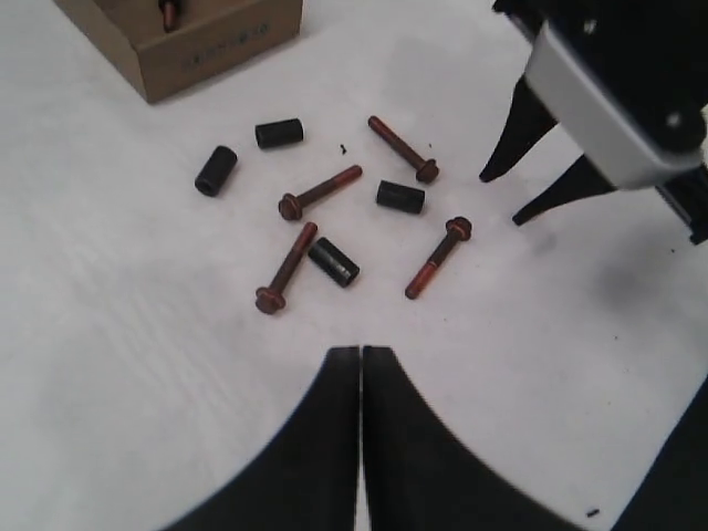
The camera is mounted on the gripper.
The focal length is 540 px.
**What depth does the camera see the surface at 53,251 at?**
Roughly 13.7 inches from the viewpoint.

**Which is farther out, the surface at 519,505 or the surface at 446,278?**
Farther: the surface at 446,278

**Which of the surface at 425,154 and the surface at 240,505 is at the front, depth-wise?**
That's the surface at 240,505.

**distance camera the surface at 535,401**
13.7 inches, roughly.

**So how far away from us is the surface at 678,385 in this picture?**
14.6 inches, roughly.

**Can you measure the surface at 519,505 to the surface at 425,154?**
About 15.3 inches, straight-line.

**What's the 3D distance the surface at 535,401 to the surface at 678,385?**
Roughly 4.1 inches in a straight line.

